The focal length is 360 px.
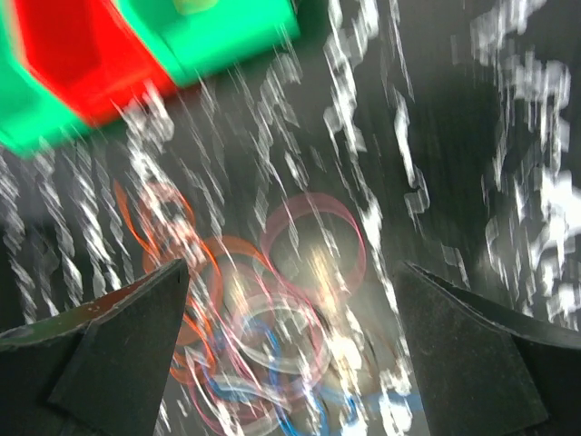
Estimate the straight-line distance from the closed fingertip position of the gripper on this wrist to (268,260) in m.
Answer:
0.17

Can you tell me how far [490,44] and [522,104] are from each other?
0.148ft

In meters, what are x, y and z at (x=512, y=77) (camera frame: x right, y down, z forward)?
(0.143, -0.094, 0.230)

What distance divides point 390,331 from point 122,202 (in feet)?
0.99

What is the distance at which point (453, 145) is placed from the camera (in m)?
0.25

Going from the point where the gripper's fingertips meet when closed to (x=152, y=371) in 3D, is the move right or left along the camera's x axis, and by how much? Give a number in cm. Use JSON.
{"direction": "left", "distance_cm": 4.3}

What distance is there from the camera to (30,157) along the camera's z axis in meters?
0.44

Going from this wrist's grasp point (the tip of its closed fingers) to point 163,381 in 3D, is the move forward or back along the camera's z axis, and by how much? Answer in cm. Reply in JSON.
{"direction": "back", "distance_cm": 2.8}

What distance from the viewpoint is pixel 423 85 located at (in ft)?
0.83

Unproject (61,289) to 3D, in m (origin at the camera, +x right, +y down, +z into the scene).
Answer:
(-0.292, 0.084, 0.441)

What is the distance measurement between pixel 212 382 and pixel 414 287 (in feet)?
0.98

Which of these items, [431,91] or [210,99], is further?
[210,99]

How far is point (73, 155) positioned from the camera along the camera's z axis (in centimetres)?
40.6

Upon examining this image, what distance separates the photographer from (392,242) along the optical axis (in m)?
0.27

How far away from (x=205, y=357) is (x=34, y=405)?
12.50 inches

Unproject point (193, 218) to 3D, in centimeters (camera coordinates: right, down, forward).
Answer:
(-9.8, -0.3, 34.6)

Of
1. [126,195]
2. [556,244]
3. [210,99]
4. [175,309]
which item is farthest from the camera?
[126,195]

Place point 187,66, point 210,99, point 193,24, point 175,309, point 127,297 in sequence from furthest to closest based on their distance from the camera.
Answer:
point 210,99, point 187,66, point 193,24, point 175,309, point 127,297

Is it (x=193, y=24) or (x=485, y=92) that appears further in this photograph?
(x=193, y=24)

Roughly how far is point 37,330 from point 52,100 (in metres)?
0.35

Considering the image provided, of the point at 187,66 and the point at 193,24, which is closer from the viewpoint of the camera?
the point at 193,24

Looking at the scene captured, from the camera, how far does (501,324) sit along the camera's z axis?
0.08m

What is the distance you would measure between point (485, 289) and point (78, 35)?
44.0 centimetres

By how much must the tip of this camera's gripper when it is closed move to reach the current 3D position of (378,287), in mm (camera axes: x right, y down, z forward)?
(68, 32, 131)

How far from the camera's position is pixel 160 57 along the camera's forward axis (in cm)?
29.2

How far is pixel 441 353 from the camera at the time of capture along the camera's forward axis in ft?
0.34

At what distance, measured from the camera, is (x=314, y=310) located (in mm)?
304
